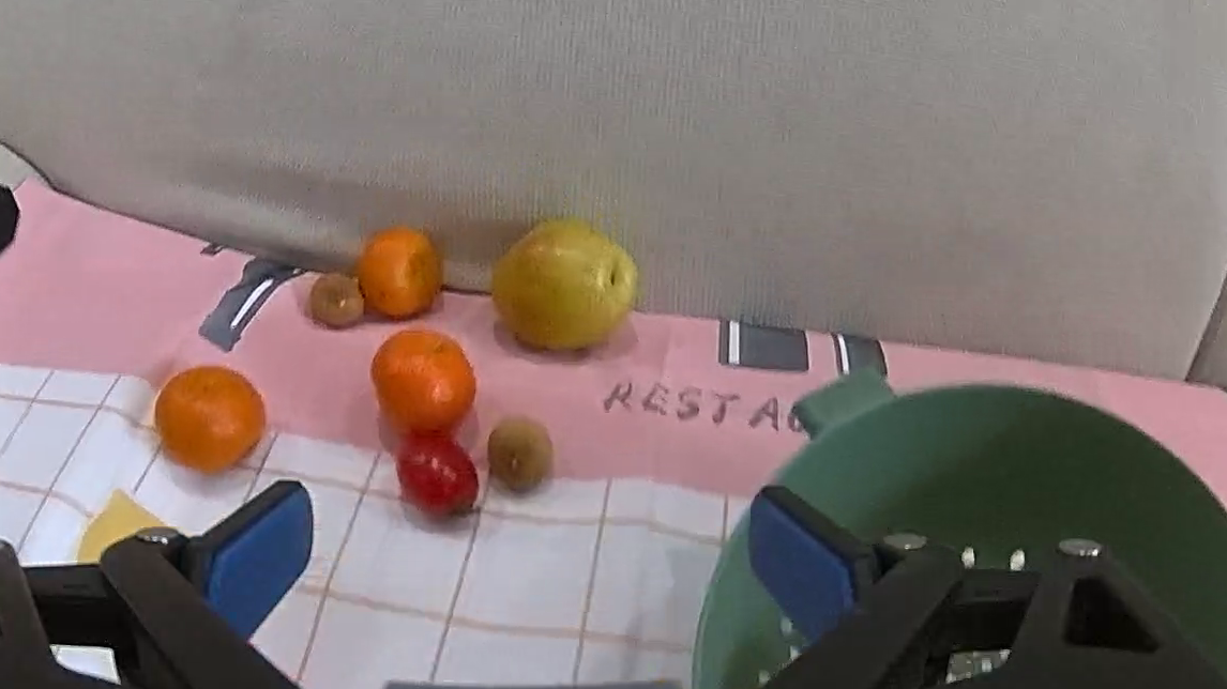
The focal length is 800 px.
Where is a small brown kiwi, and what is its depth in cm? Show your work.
Position in the image: (518, 446)
Edge pixels: (520, 417), (520, 492)
Apparent span = 492 - 417 = 75 px
Real span ≈ 3.0 cm
Depth = focal length · real span / apparent span = 800 · 3.0 / 75 = 32.0 cm
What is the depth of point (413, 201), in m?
0.405
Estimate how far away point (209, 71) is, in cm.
40.9
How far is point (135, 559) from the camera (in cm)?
8.1
